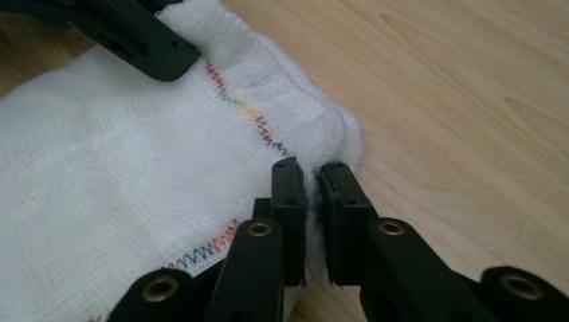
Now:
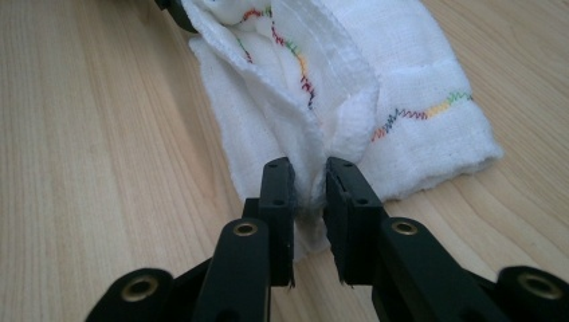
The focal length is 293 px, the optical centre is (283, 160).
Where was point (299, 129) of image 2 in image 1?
moved
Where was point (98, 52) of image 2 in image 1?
out of view
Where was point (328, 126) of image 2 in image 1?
moved
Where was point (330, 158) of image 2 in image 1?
moved
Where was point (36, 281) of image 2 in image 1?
out of view
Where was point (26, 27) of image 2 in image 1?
out of view
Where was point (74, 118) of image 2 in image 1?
out of view
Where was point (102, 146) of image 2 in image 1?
out of view
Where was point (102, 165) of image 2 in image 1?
out of view
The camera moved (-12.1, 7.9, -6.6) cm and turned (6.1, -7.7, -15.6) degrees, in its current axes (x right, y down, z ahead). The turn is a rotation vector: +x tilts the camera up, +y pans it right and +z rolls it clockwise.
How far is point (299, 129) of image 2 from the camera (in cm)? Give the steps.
In image 1: it moved, so can't triangulate
Depth by eye ~ 9.7 cm
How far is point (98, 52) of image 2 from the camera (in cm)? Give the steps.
In image 1: out of view, so can't triangulate
Depth by eye ~ 18.2 cm
